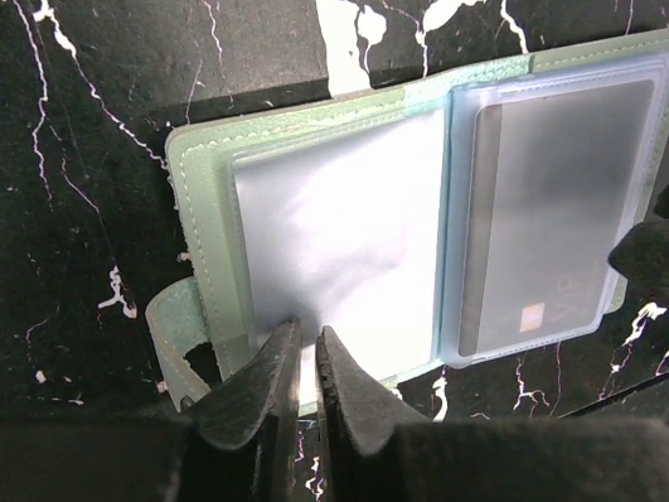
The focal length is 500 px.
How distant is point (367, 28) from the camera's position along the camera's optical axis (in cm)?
12.1

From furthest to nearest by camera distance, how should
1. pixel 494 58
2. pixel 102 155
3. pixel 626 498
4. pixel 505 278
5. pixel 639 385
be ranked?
pixel 639 385 > pixel 505 278 > pixel 494 58 > pixel 102 155 > pixel 626 498

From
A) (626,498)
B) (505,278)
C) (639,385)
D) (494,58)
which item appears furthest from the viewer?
(639,385)

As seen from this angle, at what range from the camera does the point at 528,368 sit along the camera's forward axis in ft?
0.698

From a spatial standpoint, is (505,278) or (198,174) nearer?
(198,174)

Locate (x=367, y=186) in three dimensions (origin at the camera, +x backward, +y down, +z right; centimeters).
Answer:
(-13.5, -1.7, 0.9)

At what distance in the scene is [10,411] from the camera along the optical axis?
0.126 m

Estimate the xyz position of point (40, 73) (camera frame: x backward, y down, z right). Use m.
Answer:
(-0.098, -0.036, -0.059)

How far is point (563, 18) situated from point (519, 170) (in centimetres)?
4.3

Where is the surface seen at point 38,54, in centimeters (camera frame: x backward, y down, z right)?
(-9.6, -3.9, -5.9)

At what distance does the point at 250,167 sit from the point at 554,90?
3.36 inches

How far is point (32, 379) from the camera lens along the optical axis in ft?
0.410

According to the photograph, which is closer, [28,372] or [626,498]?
[626,498]

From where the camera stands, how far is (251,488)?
2.17 inches

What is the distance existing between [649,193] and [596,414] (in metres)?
0.129

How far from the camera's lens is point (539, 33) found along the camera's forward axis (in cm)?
14.1

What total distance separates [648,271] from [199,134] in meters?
0.105

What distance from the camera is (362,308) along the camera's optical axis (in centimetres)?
15.4

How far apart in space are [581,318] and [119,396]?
0.521 ft

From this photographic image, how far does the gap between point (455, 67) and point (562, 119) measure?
0.034 metres

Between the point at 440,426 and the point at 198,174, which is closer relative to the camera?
the point at 440,426

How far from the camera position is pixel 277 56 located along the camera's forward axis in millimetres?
115

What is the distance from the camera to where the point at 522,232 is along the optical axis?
0.153 metres
